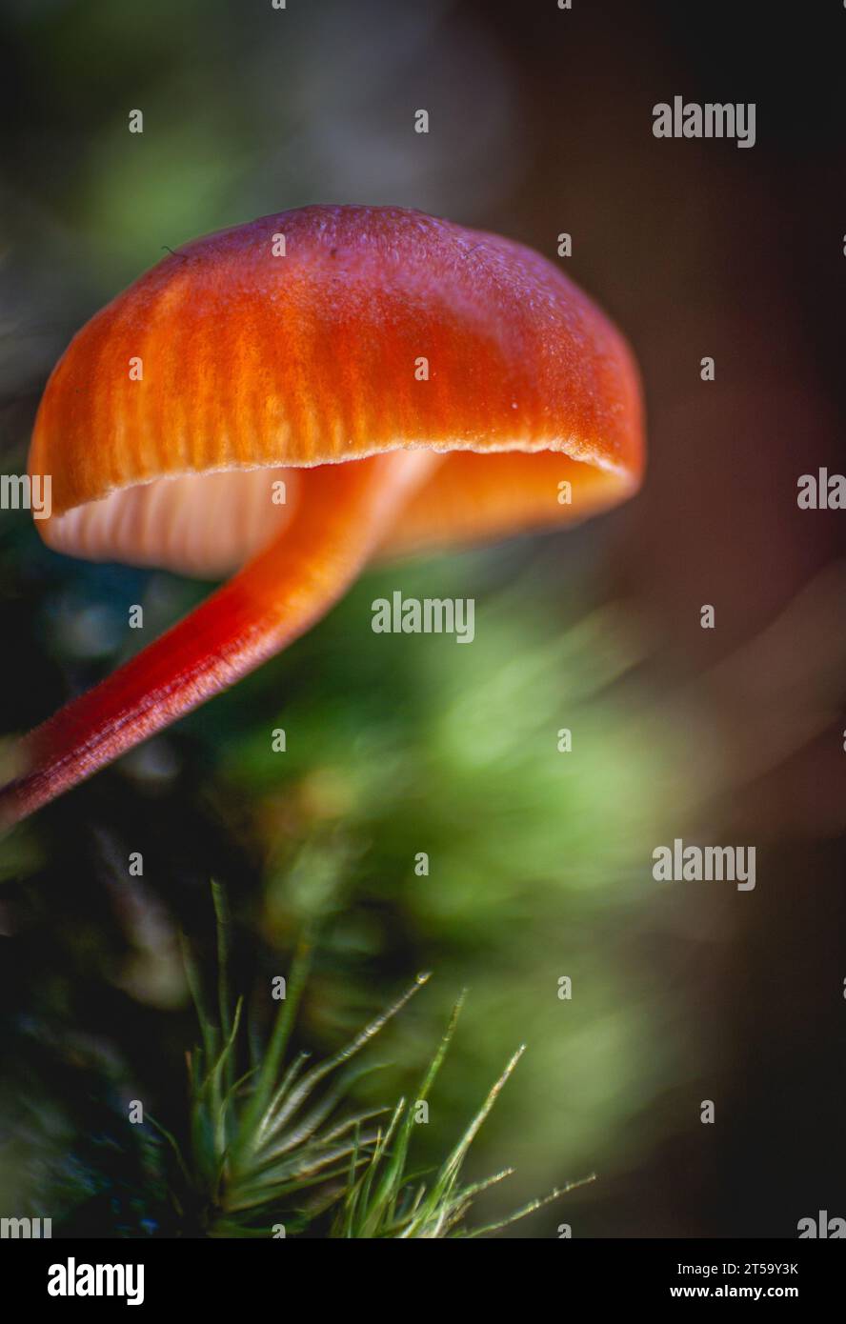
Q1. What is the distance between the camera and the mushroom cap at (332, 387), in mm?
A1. The camera is 35 mm from the mushroom cap at (332, 387).

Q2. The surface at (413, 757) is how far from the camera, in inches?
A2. It's roughly 1.6 in from the lens.

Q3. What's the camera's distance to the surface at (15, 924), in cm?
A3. Approximately 3.4 cm.

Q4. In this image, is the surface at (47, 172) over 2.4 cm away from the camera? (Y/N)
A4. Y

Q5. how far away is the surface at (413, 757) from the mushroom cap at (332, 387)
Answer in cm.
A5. About 1.3 cm apart.

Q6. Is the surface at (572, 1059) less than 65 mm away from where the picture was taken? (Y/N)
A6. Y

